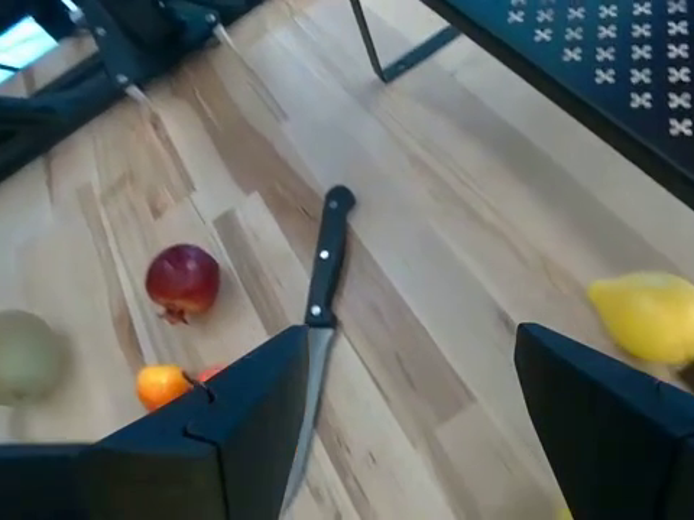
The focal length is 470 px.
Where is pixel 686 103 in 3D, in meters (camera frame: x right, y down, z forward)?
(0.110, -0.051, 0.144)

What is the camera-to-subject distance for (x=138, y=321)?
36.4 cm

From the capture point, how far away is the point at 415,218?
0.321 metres

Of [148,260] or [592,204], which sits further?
[148,260]

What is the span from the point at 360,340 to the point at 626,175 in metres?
0.197

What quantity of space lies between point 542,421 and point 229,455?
0.061 m

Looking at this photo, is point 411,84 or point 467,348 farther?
point 411,84

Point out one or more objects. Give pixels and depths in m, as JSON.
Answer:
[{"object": "yellow lemon", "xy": [654, 317], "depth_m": 0.214}]

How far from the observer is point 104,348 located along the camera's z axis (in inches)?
14.28

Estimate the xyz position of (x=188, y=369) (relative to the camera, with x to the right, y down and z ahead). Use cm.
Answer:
(-10.8, 7.5, 32.9)

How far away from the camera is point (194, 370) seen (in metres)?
0.327

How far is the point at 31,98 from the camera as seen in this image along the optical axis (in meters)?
0.485

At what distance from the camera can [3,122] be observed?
472 mm

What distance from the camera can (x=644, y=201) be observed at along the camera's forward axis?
0.891 ft

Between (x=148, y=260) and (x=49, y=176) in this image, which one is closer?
(x=148, y=260)

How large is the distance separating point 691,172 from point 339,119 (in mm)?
290

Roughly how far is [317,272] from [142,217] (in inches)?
7.47

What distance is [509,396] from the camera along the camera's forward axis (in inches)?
9.88
